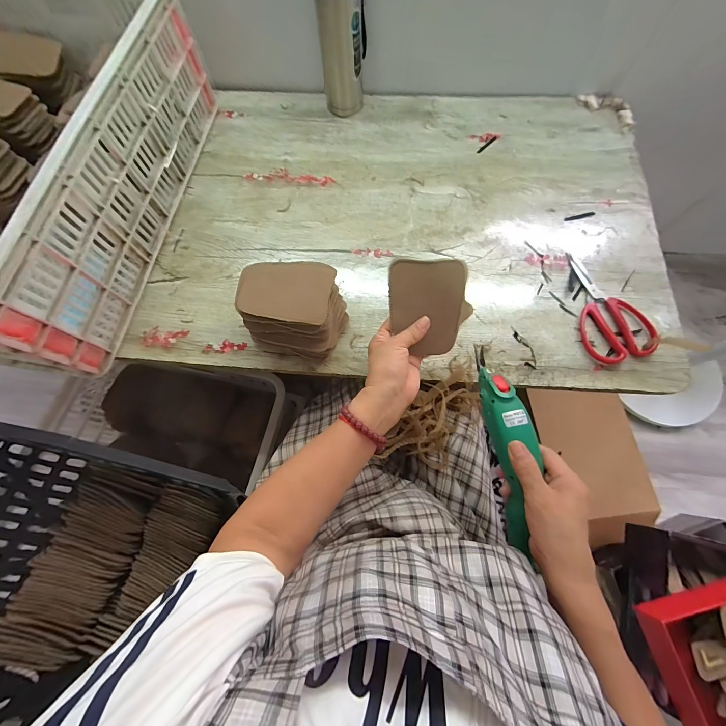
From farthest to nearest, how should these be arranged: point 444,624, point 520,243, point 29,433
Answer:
point 520,243, point 29,433, point 444,624

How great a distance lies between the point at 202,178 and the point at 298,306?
0.42 m

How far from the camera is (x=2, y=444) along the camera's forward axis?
1.898 feet

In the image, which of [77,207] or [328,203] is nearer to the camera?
[77,207]

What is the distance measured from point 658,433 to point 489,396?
986 mm

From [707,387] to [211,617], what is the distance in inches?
52.78

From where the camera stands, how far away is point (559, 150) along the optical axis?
0.60 metres

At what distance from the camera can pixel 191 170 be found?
599 millimetres

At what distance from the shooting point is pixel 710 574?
0.71 meters

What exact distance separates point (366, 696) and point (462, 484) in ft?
1.01

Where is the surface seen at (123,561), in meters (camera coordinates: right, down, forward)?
(-0.414, 0.344, 0.549)

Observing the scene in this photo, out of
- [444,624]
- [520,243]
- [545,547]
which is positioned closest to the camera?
[444,624]

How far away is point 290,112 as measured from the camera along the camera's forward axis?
66.5 cm

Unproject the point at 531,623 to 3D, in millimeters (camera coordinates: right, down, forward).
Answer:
(121, 188, 228)

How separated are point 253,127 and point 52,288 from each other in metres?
0.50

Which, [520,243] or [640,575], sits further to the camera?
[640,575]

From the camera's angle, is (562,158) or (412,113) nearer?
(562,158)

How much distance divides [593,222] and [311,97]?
623mm

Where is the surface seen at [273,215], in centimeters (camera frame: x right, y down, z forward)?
(-16.1, -26.6, 57.1)

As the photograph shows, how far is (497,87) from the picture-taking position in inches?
26.25

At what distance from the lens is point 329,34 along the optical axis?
53.4 cm

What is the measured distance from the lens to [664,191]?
91.8 cm

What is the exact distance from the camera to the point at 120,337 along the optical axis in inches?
19.32
